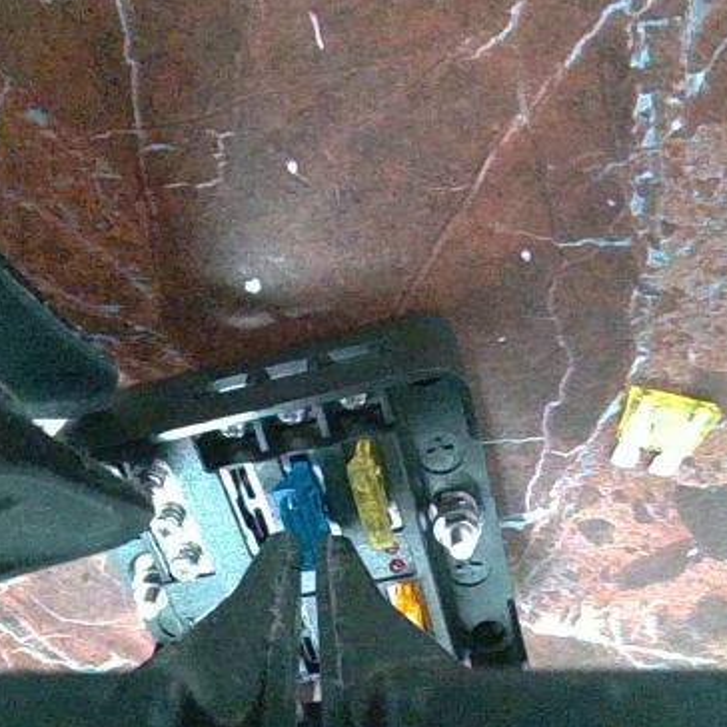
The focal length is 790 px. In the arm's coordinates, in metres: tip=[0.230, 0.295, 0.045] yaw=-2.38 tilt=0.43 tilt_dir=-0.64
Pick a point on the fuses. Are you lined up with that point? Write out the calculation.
Fuses: at (366, 488)
Spot straight below the gripper: (291, 525)
Error right in the picture ≈ 0.015 m
Error up in the picture ≈ 0.010 m
Picture right, in the arm's axes = (cos(yaw), sin(yaw)) = (cos(-2.38), sin(-2.38)) = (-0.724, -0.690)
Picture up, in the arm's axes = (-sin(yaw), cos(yaw)) = (0.690, -0.724)
Move = error right * picture right + error up * picture up = 0.015 * (-0.724, -0.690) + 0.010 * (0.690, -0.724) = (-0.004, -0.018) m
New position = tip + move = (0.230, 0.295) + (-0.004, -0.018) = (0.226, 0.277) m
Distance to move = sqrt((-0.004)^2 + (-0.018)^2) = 0.018 m
Lined up (within 0.02 m)? 0.018 < 0.02, so yes
